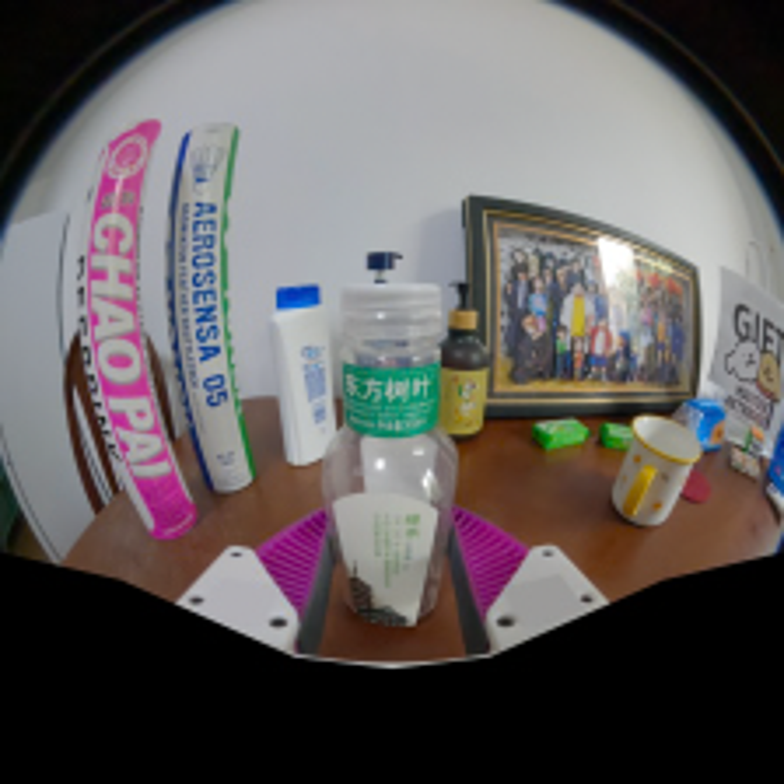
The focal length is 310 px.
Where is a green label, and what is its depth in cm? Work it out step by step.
Position in the image: (376, 400)
Edge pixels: (344, 400), (435, 400)
Span in the image = 435 - 344 = 91 px
Real span ≈ 3.2 cm
Depth = focal length · real span / span in the image = 310 · 3.2 / 91 = 10.9 cm
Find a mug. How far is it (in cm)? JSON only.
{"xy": [645, 470], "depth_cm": 18.5}
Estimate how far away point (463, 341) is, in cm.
35.6
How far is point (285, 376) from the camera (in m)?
0.304
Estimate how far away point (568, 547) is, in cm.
20.9
